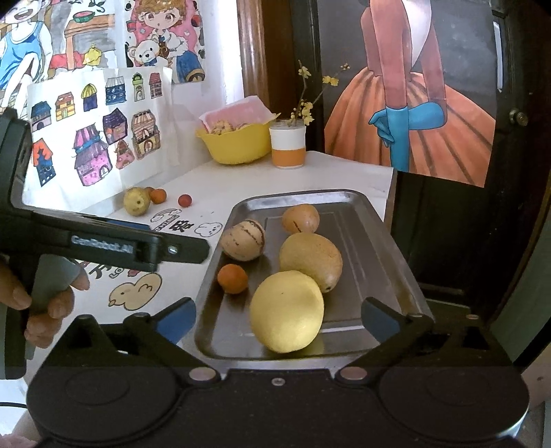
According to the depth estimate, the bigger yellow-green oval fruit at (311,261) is 21.8 cm from the camera.
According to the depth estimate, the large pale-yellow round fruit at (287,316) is 16.4 cm from the camera.
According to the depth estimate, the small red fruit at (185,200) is 43.8 cm from the camera.
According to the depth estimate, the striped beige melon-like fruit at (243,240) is 27.3 cm from the camera.
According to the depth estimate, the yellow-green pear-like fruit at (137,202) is 40.4 cm from the camera.
